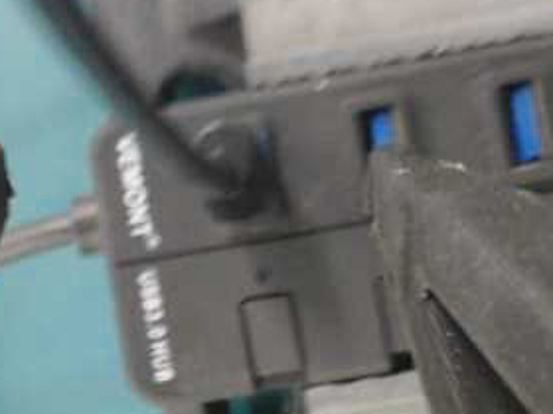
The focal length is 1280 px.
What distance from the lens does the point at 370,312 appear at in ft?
0.635

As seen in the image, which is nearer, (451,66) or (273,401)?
(451,66)

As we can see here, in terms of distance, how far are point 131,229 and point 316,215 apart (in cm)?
2.8

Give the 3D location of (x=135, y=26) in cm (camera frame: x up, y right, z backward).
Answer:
(3.4, -2.7, -24.2)

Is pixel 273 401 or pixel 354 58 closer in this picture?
pixel 354 58

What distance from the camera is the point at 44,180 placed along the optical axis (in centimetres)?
25.2

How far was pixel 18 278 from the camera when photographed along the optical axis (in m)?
0.253

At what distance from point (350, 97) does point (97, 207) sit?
4.2 centimetres

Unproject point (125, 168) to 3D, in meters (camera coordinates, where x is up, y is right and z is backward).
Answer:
(0.006, -0.023, -0.194)

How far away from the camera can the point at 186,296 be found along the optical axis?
195 mm

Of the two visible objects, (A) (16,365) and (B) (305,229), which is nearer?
(B) (305,229)

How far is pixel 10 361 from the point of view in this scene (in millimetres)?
254

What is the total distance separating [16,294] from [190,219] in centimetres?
7.2

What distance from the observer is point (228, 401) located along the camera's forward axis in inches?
9.85

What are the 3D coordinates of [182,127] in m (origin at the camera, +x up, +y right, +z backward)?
(0.012, -0.014, -0.194)

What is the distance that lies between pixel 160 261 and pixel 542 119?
2.37 inches

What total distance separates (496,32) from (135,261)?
0.211 ft

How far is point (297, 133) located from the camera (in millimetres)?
193

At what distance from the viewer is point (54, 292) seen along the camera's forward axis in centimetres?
25.3

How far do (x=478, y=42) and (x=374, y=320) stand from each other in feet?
0.146

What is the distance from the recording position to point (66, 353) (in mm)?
253
